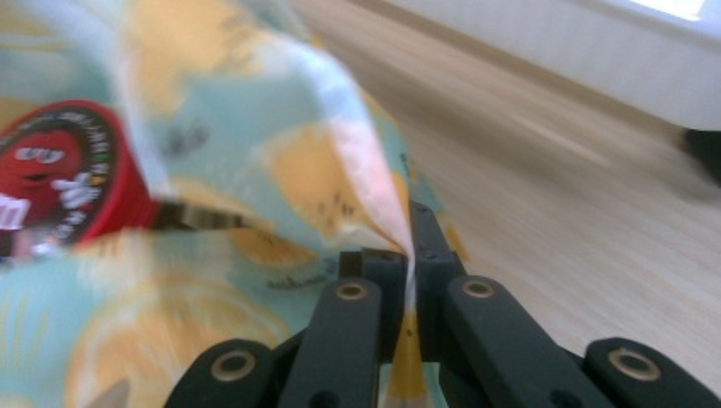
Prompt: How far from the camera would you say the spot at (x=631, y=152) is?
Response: The distance between the lens and the spot at (x=631, y=152) is 15.8 cm.

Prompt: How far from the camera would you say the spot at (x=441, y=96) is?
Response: The distance between the lens and the spot at (x=441, y=96) is 18.6 cm.

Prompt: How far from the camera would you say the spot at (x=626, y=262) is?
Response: The distance between the lens and the spot at (x=626, y=262) is 14.3 cm.

